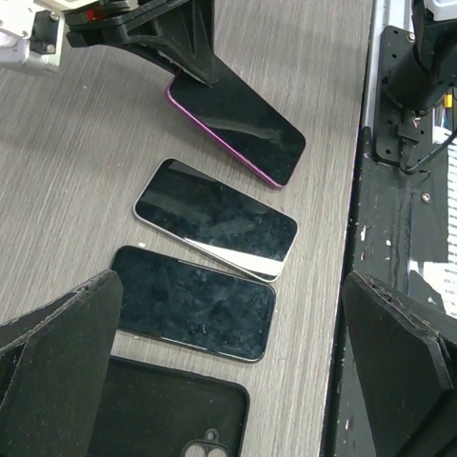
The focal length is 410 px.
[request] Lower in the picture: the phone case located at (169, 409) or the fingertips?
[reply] the phone case located at (169, 409)
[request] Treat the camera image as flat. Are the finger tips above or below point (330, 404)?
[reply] above
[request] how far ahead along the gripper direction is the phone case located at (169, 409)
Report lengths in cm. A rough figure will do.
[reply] 2 centimeters
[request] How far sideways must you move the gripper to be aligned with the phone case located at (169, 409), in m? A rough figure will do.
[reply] 0.06 meters left
